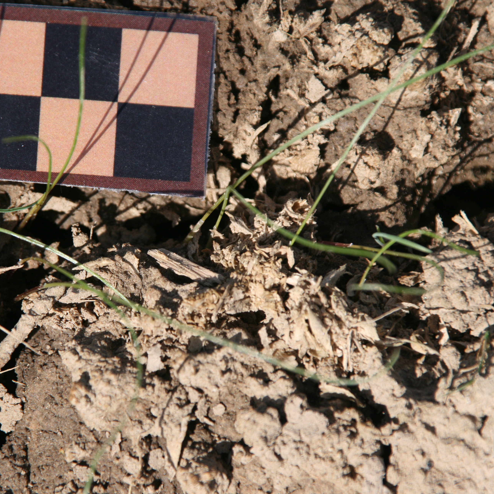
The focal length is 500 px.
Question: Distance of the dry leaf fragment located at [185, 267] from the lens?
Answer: 59 mm

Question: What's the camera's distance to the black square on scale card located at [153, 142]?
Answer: 66 mm

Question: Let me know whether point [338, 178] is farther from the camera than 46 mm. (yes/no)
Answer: Yes

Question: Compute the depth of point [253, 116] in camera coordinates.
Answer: 66 mm

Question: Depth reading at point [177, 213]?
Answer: 69 mm

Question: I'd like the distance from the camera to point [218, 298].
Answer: 56 mm

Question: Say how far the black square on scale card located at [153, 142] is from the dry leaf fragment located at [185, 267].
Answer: 18 mm

